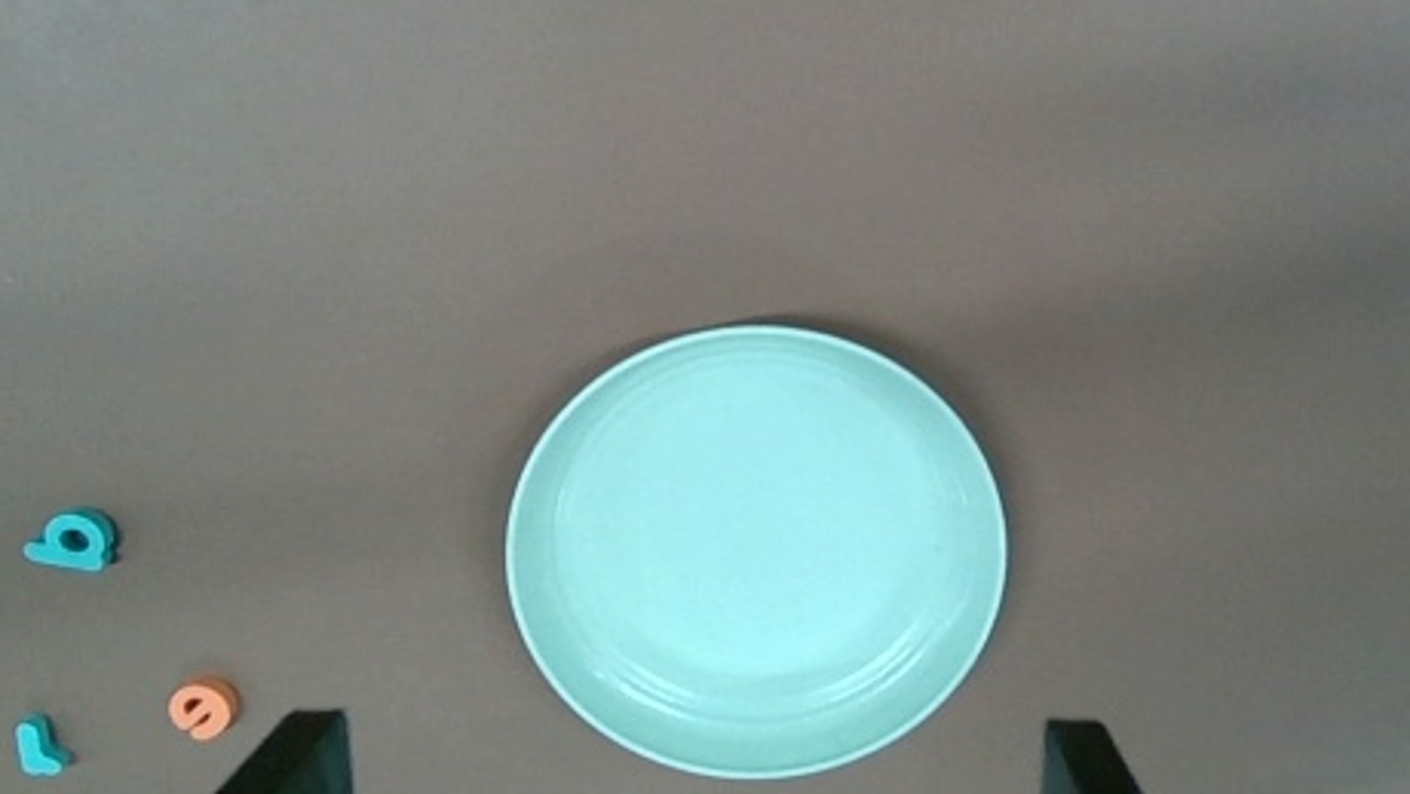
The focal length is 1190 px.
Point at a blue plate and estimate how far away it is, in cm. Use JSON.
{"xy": [755, 531], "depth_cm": 49.2}
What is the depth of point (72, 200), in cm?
45.1
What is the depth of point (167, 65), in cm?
43.8
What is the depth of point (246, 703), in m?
0.51
